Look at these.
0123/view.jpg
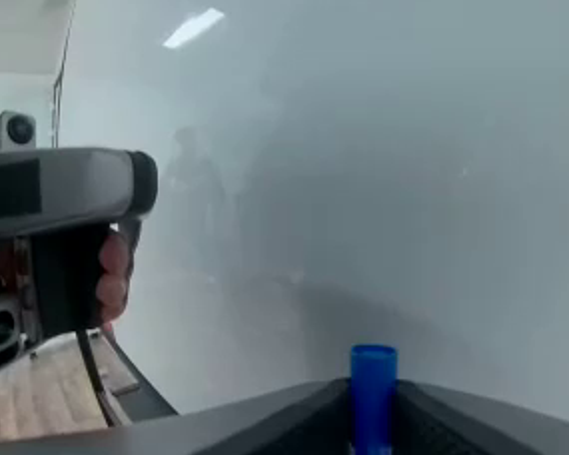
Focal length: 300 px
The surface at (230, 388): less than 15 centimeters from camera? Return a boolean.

false

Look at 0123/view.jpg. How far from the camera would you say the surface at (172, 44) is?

~24.7 centimeters

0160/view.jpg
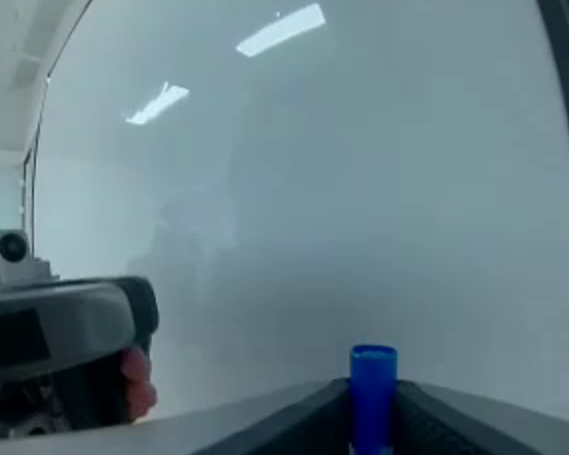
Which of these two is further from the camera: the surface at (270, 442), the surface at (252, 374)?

the surface at (252, 374)

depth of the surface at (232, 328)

~21.0 centimeters

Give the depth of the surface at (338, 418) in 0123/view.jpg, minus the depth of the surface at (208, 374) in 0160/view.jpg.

-13.9 centimeters

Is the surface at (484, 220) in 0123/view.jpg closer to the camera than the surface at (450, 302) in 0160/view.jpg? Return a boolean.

true

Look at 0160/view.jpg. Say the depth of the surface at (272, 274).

~18.5 centimeters

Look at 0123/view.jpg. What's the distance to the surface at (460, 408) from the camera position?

~7.2 centimeters

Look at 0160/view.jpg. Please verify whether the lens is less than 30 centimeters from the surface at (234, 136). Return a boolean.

true

